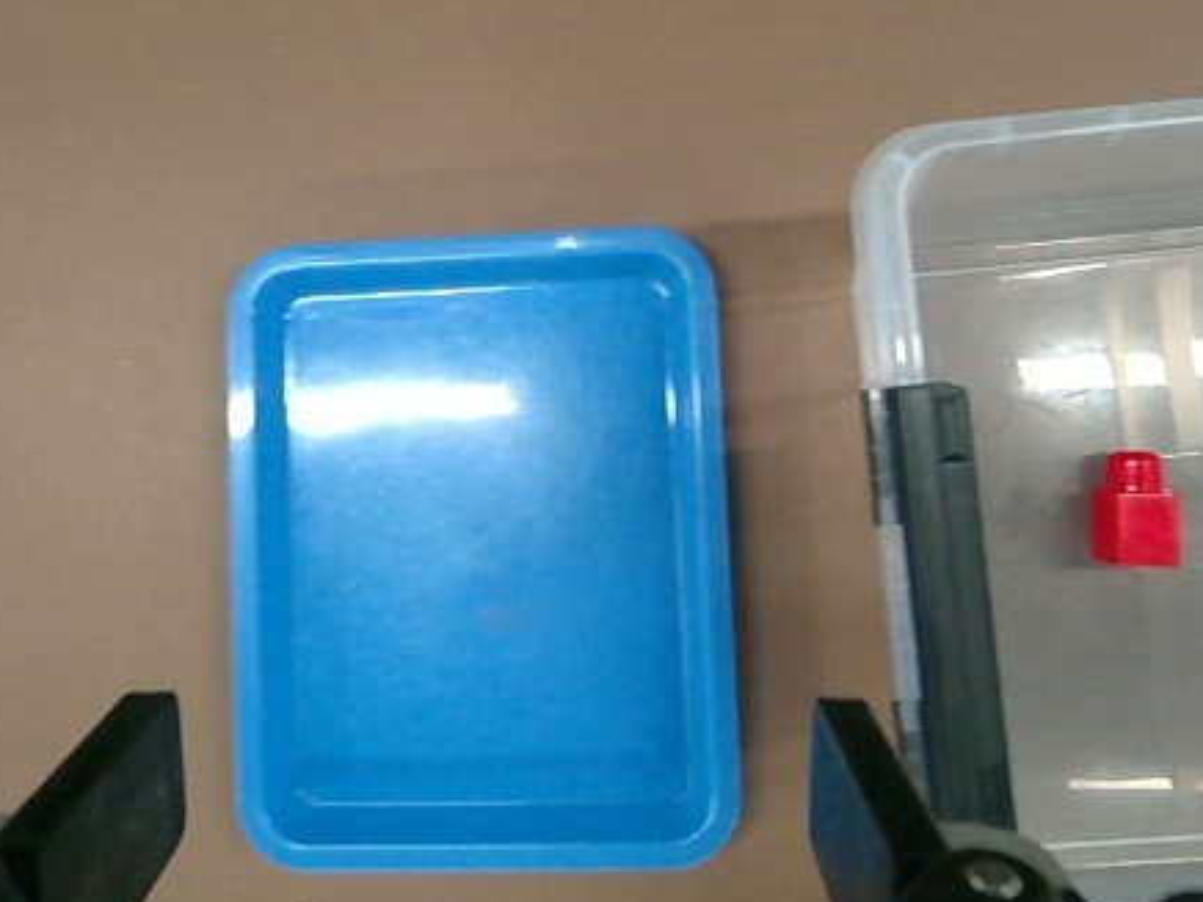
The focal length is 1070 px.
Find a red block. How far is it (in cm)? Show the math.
Pixel: (1135, 525)
Endpoints: (1135, 451), (1135, 564)
Apparent size = 564 - 451 = 113 px
Physical size ≈ 5.6 cm
Depth = focal length * physical size / apparent size = 1070 * 5.6 / 113 = 53.0 cm
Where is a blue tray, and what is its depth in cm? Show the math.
Pixel: (478, 481)
Endpoints: (466, 241), (492, 867)
Apparent size = sqrt((492 - 466)^2 + (867 - 241)^2) = 627 px
Physical size ≈ 33.1 cm
Depth = focal length * physical size / apparent size = 1070 * 33.1 / 627 = 56.5 cm
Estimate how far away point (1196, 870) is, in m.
0.55
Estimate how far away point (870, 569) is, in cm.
57.8
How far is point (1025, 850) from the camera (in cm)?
12.8
